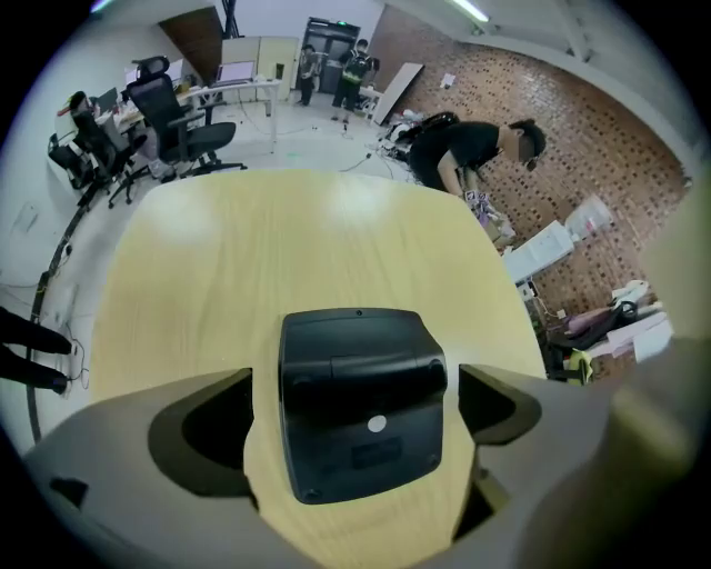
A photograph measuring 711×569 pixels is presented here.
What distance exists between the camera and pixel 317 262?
169mm

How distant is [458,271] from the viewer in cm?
21.8

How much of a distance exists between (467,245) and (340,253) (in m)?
0.22

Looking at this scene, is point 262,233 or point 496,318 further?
point 496,318

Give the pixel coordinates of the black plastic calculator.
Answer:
[357, 401]

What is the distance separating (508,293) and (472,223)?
152 millimetres

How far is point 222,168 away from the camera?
0.97m

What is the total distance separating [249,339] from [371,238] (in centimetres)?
16.7

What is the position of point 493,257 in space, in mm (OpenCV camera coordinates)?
(248, -59, 266)

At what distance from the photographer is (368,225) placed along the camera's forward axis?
0.21 m

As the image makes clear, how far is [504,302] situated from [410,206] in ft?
0.72

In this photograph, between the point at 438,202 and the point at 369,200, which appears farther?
the point at 438,202

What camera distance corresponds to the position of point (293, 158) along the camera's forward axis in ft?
4.68

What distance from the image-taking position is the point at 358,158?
176.9 centimetres

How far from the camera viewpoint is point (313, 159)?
1.50m

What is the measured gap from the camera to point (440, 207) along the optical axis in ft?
0.90

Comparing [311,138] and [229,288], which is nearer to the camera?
[229,288]

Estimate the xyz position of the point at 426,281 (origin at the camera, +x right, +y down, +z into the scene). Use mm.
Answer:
(77, -8, 194)
